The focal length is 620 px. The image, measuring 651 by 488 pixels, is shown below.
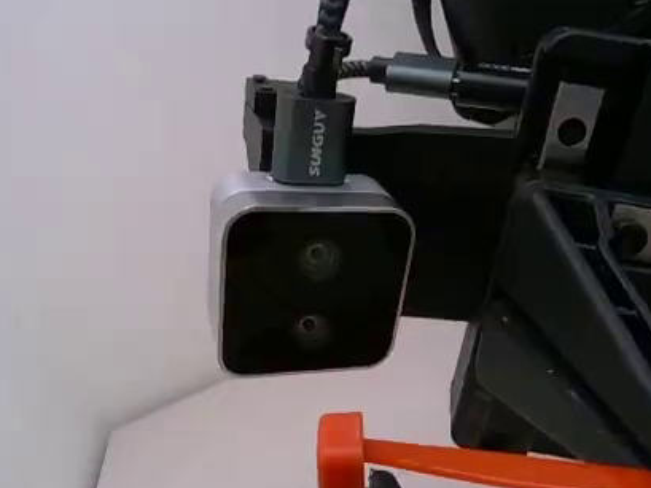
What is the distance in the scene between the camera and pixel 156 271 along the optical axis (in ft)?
2.909

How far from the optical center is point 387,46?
33.27 inches

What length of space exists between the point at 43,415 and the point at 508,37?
813 mm

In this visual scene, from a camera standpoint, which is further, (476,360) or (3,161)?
(3,161)

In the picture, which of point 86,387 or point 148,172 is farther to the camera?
point 86,387

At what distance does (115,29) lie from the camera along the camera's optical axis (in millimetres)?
788

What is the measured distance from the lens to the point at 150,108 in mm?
822

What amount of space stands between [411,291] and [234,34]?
2.359 ft

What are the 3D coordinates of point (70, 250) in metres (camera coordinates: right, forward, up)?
(-0.344, 0.857, -0.010)

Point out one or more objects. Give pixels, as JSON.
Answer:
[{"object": "strap", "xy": [519, 479]}]

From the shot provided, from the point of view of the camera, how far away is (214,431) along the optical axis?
2.731 feet

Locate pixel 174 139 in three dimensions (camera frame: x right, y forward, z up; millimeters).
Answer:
(-198, 838, 137)

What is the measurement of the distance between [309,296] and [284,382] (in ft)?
2.523

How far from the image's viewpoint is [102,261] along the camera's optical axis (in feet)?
2.852

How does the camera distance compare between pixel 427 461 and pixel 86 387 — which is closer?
pixel 427 461

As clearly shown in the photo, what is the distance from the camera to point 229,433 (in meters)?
0.812

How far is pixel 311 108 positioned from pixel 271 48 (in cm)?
73.0

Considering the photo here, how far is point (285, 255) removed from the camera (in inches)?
5.18
